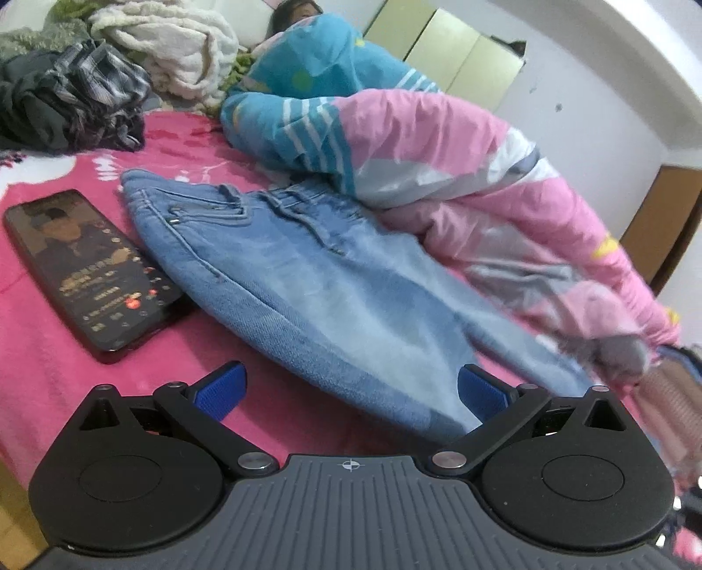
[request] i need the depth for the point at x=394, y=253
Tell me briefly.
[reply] The depth of the point at x=394, y=253 is 417mm.
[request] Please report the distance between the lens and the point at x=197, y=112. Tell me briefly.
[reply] The point at x=197, y=112 is at a depth of 547mm.
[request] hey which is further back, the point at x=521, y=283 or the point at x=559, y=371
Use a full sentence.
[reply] Seen from the camera, of the point at x=521, y=283 and the point at x=559, y=371 the further one is the point at x=521, y=283.
